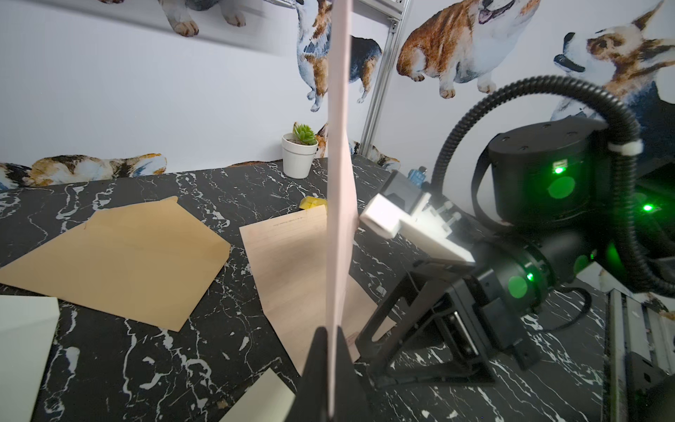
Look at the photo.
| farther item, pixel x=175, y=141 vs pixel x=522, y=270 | pixel x=175, y=141 |
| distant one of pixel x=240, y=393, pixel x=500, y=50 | pixel x=500, y=50 |
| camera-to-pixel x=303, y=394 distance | 6.2 centimeters |
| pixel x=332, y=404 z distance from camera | 6.3 centimeters |
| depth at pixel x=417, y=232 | 18.6 centimeters |
